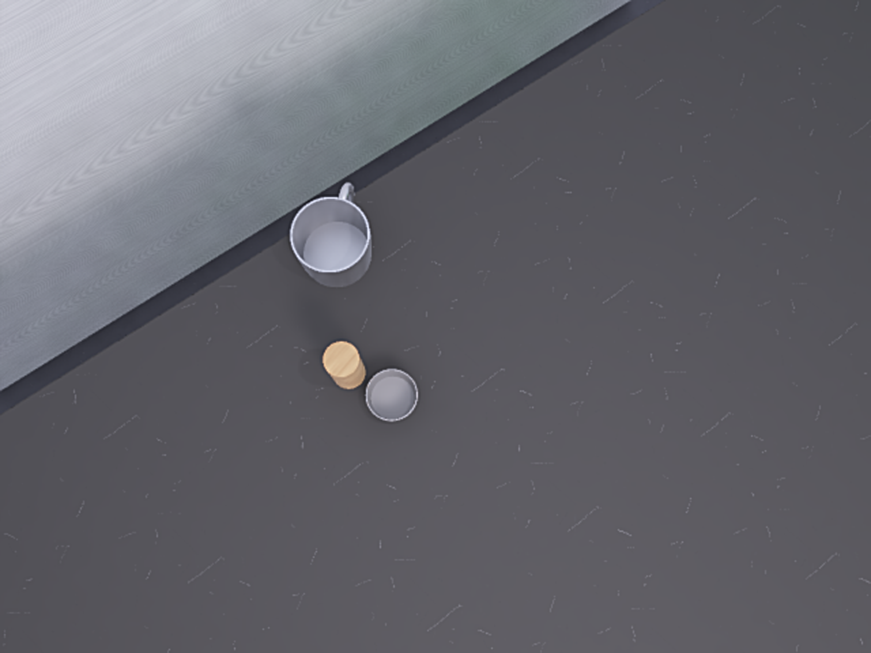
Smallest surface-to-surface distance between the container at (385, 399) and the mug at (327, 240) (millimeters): 109
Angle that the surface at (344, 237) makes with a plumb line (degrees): 90
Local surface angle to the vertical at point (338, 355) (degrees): 90
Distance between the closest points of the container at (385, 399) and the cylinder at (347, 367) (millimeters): 11
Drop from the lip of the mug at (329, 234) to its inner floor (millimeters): 66
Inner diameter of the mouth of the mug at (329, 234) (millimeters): 81
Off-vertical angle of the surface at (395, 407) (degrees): 90
